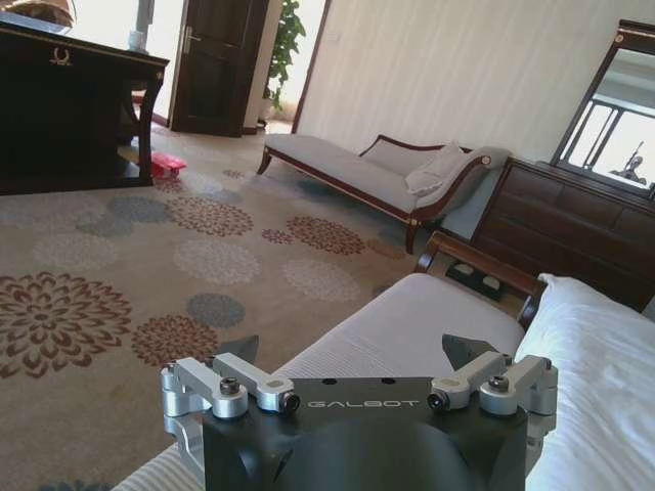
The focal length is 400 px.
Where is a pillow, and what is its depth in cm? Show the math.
Position in the image: (428, 178)
Edges: (408, 191), (461, 151)
Size in pixels = √((461 - 408)² + (191 - 151)²) = 66 px
Actual size ≈ 51.1 cm
Distance from the camera = focal length · actual size / size in pixels = 400 · 51.1 / 66 = 309.7 cm
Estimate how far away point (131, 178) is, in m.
2.550
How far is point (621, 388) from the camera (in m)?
0.885
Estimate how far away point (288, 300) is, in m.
1.960
